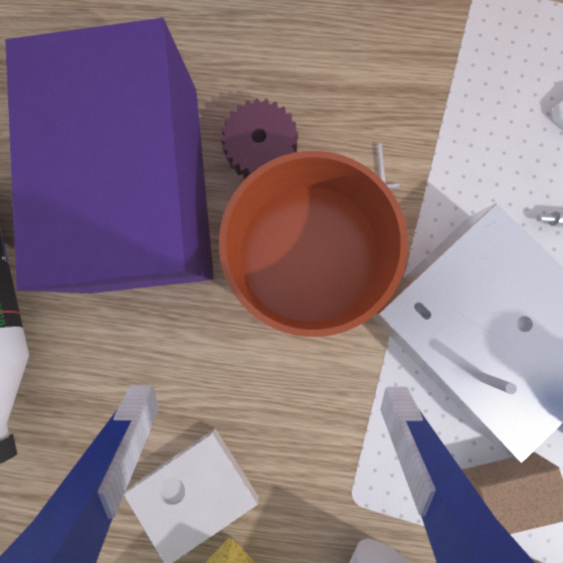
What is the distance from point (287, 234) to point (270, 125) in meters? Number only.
0.078
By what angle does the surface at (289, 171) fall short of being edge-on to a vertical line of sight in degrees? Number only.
2
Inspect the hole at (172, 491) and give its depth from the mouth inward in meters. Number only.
0.004
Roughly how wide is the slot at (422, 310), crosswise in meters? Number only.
0.006
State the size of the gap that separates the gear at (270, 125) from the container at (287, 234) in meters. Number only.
0.006
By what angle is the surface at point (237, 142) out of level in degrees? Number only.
0
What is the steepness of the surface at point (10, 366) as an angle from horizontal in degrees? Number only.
89
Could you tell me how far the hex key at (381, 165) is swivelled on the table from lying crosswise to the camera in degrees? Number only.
86
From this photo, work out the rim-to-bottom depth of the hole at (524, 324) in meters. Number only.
0.005
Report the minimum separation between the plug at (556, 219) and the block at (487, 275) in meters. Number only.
0.029
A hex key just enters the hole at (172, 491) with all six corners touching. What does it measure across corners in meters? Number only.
0.018
